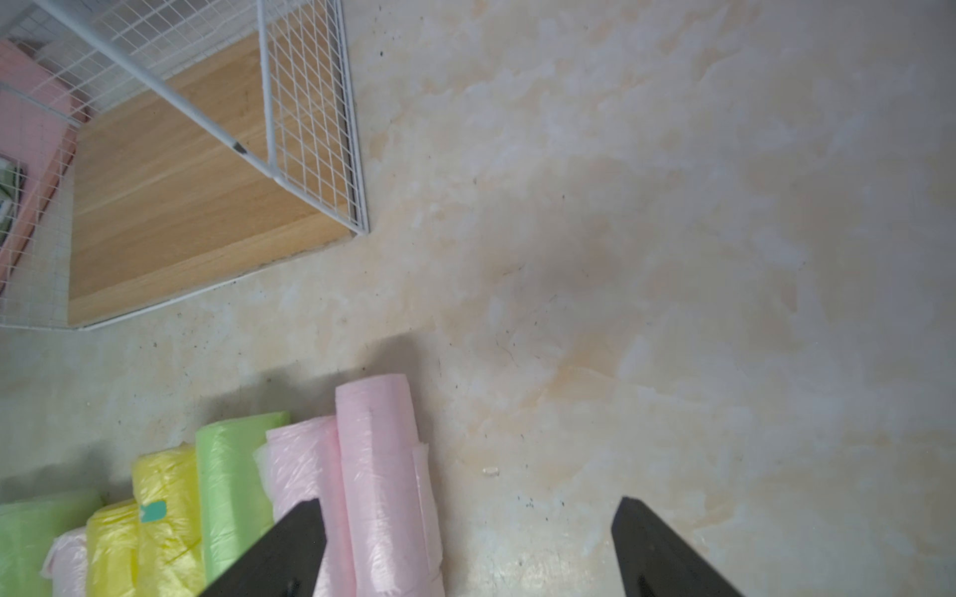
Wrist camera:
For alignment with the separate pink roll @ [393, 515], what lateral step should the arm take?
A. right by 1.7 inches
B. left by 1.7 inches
B. left by 1.7 inches
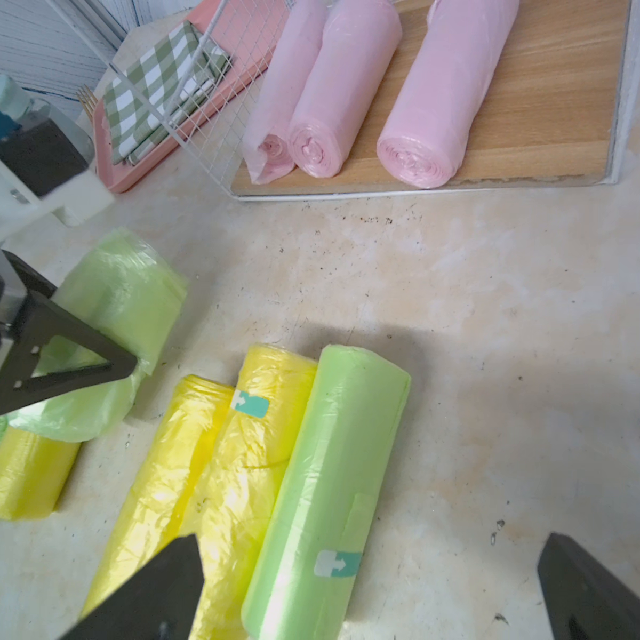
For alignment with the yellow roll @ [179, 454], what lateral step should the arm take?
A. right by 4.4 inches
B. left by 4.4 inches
B. left by 4.4 inches
